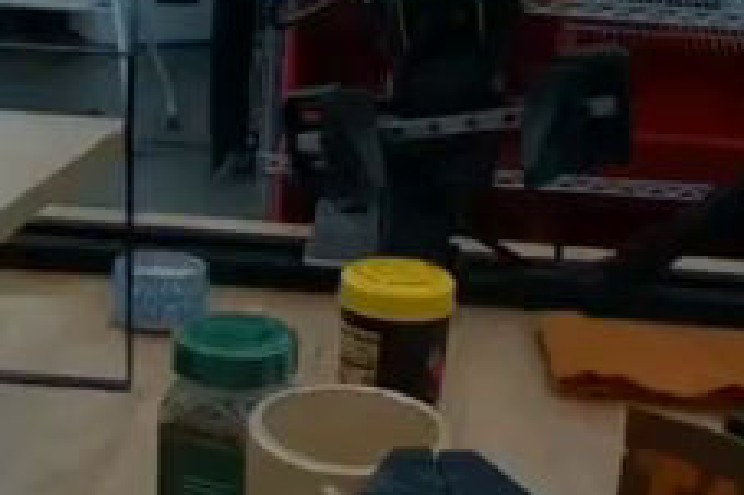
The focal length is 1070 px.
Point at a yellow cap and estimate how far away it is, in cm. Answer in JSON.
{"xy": [394, 290], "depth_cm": 38.1}
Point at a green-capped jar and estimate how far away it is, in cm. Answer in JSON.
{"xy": [234, 349], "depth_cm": 37.2}
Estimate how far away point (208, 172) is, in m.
3.749
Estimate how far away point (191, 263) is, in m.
0.701
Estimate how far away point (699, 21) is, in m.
2.106
